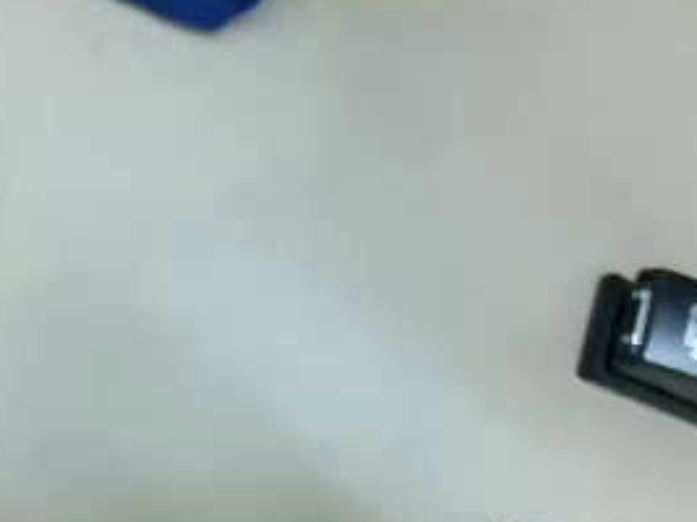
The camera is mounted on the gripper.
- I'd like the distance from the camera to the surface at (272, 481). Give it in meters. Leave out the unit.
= 0.243
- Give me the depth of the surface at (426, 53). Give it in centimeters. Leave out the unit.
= 27.5
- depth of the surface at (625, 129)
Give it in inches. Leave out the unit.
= 11.5
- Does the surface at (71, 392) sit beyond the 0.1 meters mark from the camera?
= yes
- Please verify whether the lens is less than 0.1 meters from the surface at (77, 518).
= no
